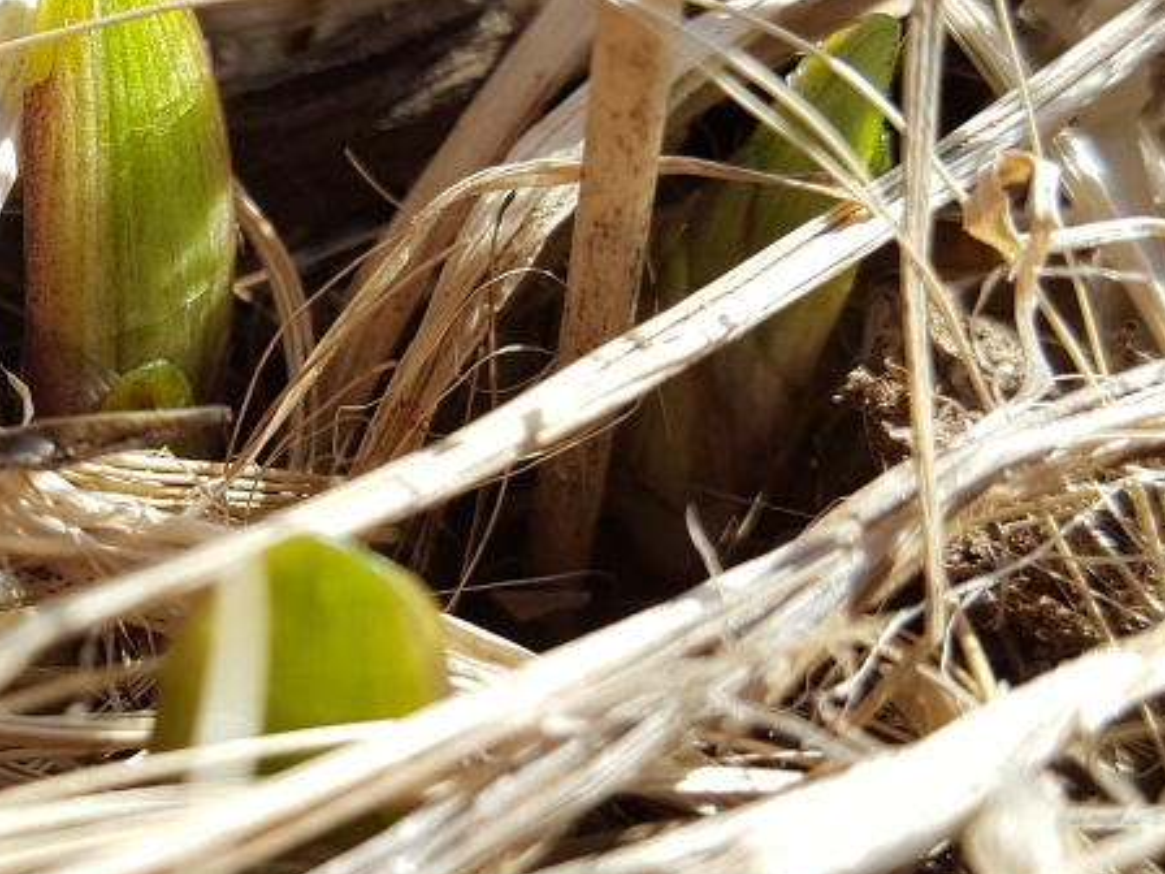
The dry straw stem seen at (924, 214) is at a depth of 11.9 centimeters.
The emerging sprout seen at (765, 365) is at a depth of 13.7 centimeters.
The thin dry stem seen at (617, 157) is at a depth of 11.9 centimeters.
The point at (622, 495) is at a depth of 14.1 centimeters.
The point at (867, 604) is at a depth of 11.4 centimeters.
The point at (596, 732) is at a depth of 10.5 centimeters.
